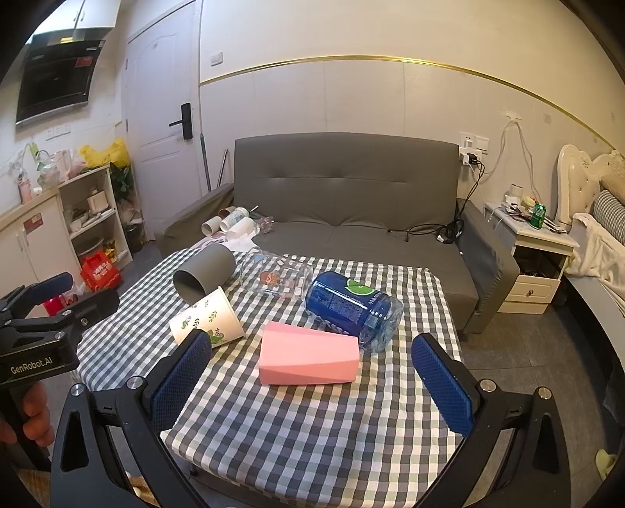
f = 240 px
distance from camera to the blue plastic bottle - 26.3 centimetres
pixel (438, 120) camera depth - 90.8 centimetres
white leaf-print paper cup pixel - (207, 321)
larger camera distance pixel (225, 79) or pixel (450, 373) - Pixel (225, 79)
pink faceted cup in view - YES
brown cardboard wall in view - NO
